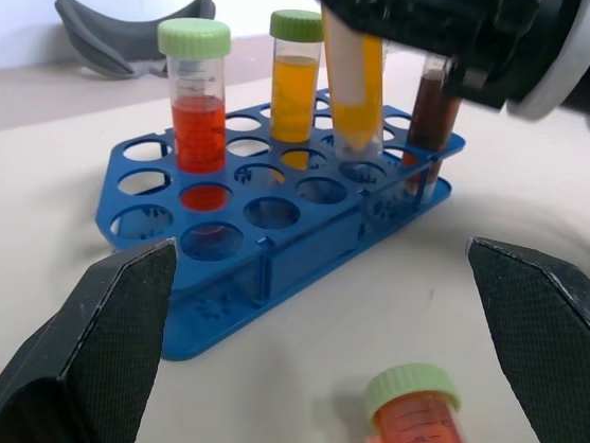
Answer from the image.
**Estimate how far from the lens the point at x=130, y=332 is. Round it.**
0.07 meters

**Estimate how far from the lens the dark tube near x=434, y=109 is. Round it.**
0.27 meters

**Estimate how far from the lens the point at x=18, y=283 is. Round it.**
0.22 meters

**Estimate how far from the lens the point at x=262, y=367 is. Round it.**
0.19 meters

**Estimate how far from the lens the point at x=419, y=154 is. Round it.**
0.28 meters

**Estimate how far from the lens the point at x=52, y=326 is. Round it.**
0.06 meters

